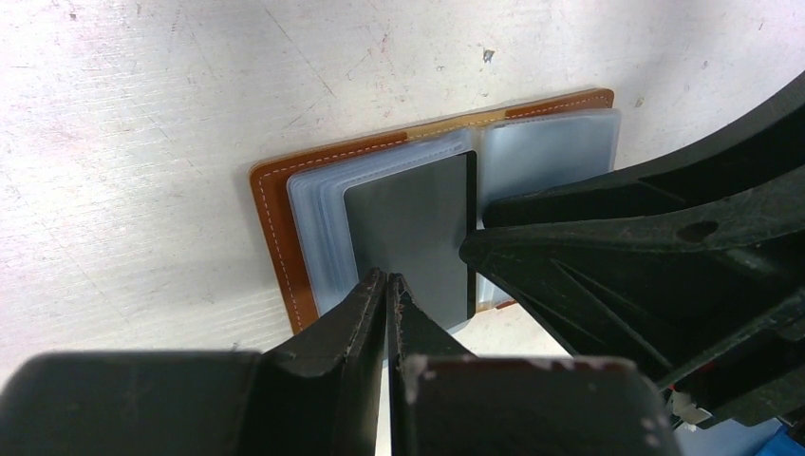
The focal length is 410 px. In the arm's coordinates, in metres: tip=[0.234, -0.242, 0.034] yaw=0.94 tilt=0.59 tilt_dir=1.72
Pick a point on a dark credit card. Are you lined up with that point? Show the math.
Dark credit card: pixel (414, 228)
Spot straight below the gripper: (374, 263)
Offset right in the image ≈ 0.017 m
Offset up in the image ≈ 0.011 m
Image right, in the arm's axes = (cos(yaw), sin(yaw)) = (cos(0.94), sin(0.94)) = (0.590, 0.808)
Image up, in the arm's axes = (-sin(yaw), cos(yaw)) = (-0.808, 0.590)
Move = offset right × image right + offset up × image up = 0.017 × (0.590, 0.808) + 0.011 × (-0.808, 0.590) = (0.001, 0.020) m
Goal = tip + move = (0.234, -0.242) + (0.001, 0.020) = (0.235, -0.222) m
Length of the move = √(0.001² + 0.020²) = 0.02002 m
Lined up (within 0.02 m)? 0.02002 ≥ 0.02, so no
